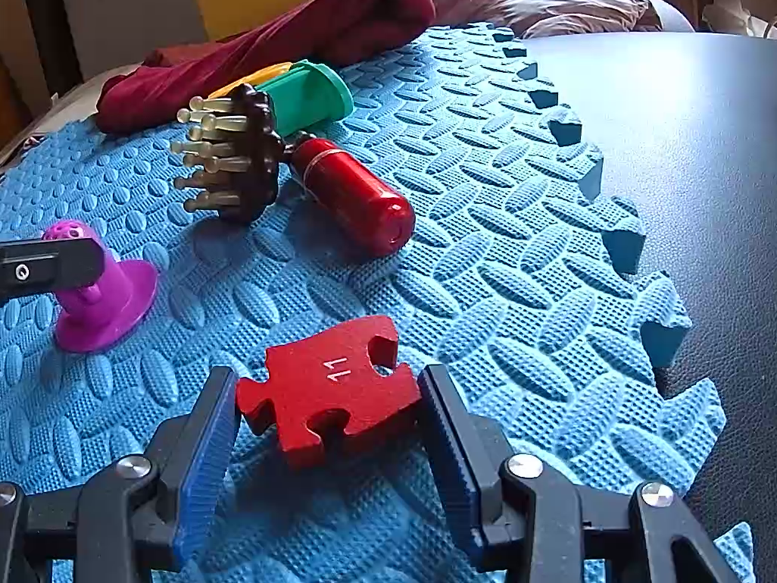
Q: In the camera image, is the red cylinder up or down from the dark red cloth @ (x=376, y=9)?
A: Down.
Q: If the dark red cloth @ (x=376, y=9) is the reference, is the red cylinder farther from the camera or closer?
A: Closer.
Q: Is the red cylinder narrower than a width of 50 millimeters? True or false?
A: True.
